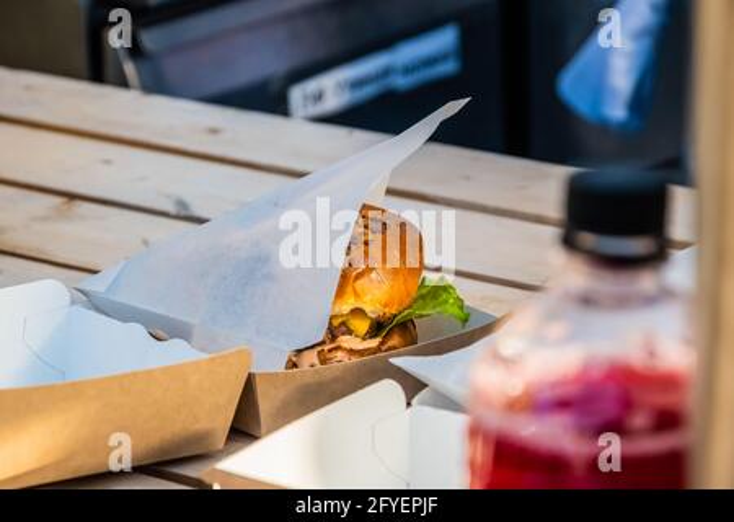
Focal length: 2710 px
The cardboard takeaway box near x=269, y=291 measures 4.1 inches across.
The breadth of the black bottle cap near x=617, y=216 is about 1.3 inches.
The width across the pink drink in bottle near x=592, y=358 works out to 2.7 inches.
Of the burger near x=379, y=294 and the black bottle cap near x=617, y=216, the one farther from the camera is the burger.
